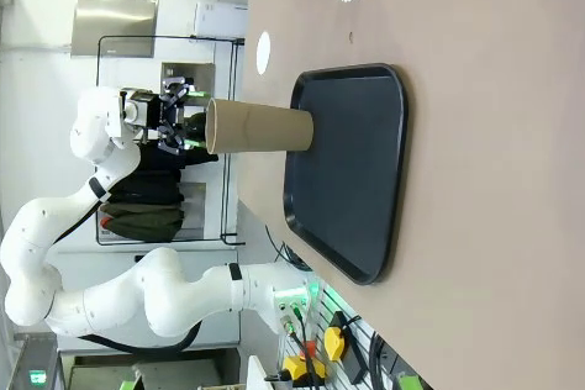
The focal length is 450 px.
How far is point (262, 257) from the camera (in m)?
3.86
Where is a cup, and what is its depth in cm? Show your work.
Pixel: (240, 126)
Endpoints: (259, 105), (259, 151)
Apparent size = 151 - 105 = 46 px
Actual size ≈ 7.0 cm
Distance from the camera = focal length × actual size / apparent size = 450 × 7.0 / 46 = 68.5 cm
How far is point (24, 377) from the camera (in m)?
4.27
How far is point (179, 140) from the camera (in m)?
0.83
